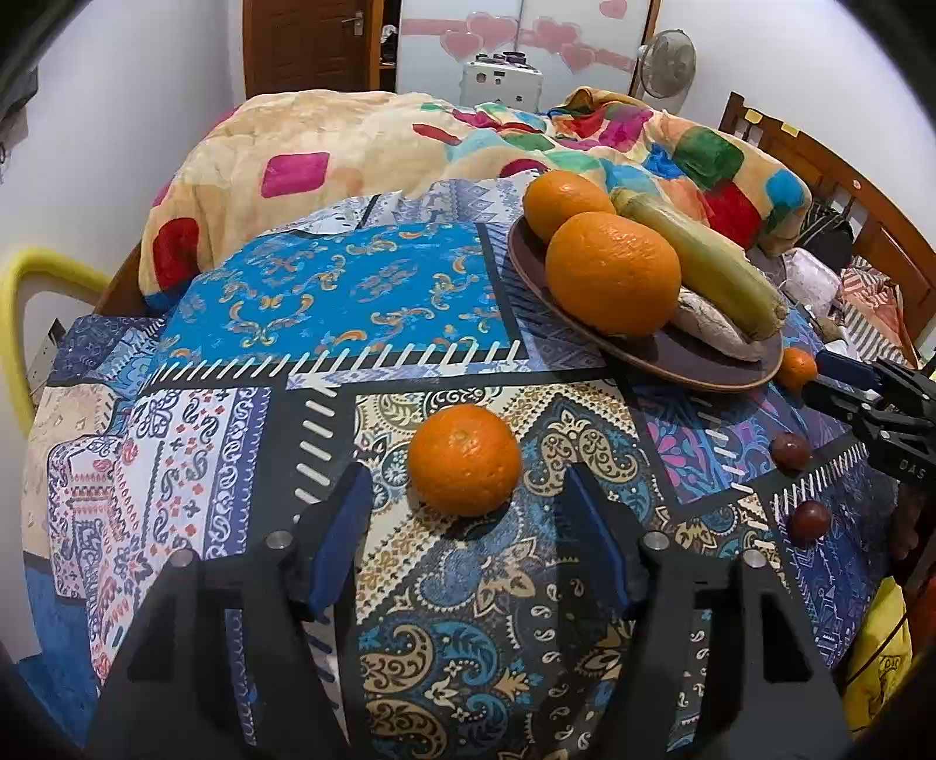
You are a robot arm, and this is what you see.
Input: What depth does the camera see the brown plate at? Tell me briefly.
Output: I'd say 16.2 centimeters.
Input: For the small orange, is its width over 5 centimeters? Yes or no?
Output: No.
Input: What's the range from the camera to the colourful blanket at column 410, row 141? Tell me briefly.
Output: Depth: 42.2 centimeters.
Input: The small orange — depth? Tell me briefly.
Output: Roughly 10.3 centimeters.
